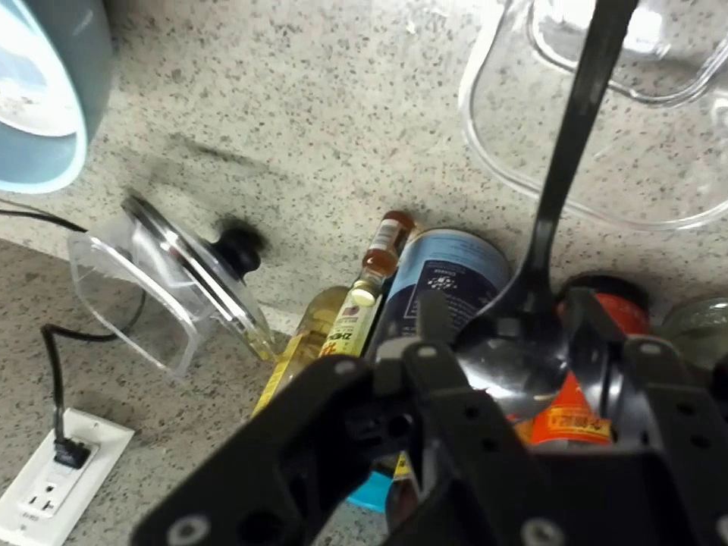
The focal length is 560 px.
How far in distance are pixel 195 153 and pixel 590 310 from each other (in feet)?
1.227

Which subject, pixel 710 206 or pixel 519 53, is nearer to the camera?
pixel 519 53

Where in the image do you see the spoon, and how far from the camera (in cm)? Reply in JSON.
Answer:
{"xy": [564, 167], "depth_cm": 14.5}

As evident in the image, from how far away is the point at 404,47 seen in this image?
0.316 meters

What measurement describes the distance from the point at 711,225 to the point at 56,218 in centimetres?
59.7

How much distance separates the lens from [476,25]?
29.2 cm

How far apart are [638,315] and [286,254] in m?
0.299

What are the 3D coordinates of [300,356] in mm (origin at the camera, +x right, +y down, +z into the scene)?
(-54, 72, 485)

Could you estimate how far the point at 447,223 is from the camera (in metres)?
0.410

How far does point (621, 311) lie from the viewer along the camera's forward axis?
0.369 m

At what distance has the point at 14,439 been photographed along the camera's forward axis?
1.789ft

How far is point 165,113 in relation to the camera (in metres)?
0.428

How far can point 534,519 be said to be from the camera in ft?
0.230

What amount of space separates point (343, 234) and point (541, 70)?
0.216m

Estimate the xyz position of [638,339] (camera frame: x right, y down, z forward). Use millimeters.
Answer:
(66, 16, 129)

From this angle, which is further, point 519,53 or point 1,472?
point 1,472

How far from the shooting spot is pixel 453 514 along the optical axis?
82 mm

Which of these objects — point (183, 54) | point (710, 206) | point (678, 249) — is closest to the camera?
point (710, 206)
